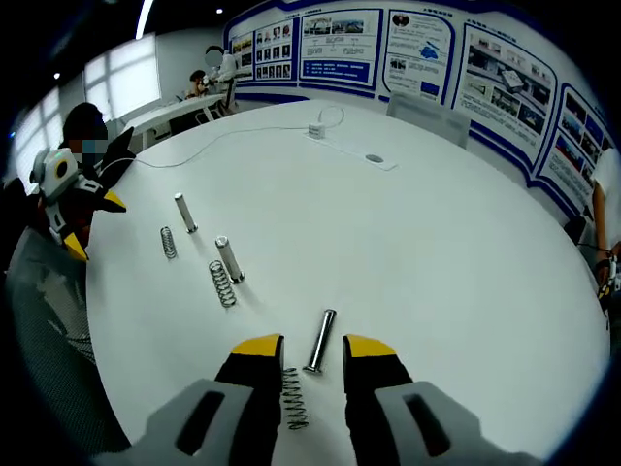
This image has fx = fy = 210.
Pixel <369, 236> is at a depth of 9.9in.
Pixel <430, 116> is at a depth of 28.9in.
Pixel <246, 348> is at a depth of 3.5in.
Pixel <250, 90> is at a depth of 117.8in.
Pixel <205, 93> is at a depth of 71.2in.
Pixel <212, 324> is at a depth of 6.4in.
